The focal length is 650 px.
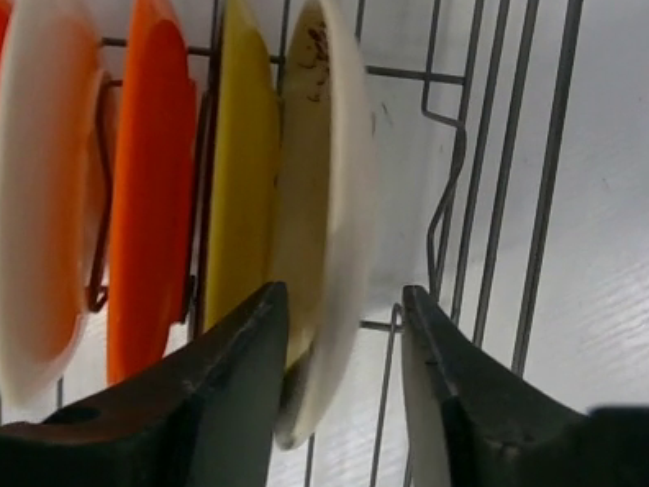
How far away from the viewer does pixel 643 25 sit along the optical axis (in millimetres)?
256

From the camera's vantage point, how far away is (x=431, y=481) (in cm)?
8.4

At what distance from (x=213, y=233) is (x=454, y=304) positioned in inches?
5.74

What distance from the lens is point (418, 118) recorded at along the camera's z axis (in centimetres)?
27.4

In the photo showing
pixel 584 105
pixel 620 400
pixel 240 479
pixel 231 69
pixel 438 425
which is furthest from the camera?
pixel 620 400

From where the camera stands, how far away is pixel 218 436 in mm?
87

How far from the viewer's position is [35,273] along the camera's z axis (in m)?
0.192

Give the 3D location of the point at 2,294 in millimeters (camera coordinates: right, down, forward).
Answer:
(-88, 14, 181)

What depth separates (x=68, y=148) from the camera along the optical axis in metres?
0.204

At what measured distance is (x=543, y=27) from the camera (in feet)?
0.858

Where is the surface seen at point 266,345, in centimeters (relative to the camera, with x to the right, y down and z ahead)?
(-1.1, 2.0, 12.5)

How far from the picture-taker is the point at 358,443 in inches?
12.23

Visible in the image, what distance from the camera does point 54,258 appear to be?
0.200 metres

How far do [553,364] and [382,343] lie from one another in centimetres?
8.0

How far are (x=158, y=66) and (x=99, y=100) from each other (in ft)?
0.149

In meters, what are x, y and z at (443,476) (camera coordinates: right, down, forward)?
(0.013, 0.026, 0.073)

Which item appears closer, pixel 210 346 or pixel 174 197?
pixel 210 346

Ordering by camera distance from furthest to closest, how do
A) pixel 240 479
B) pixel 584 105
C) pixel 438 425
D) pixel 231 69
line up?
1. pixel 584 105
2. pixel 231 69
3. pixel 240 479
4. pixel 438 425

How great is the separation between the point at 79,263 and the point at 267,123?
0.079 metres

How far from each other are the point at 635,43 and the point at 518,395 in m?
0.230

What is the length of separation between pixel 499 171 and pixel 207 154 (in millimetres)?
126

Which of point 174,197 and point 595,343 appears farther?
point 595,343
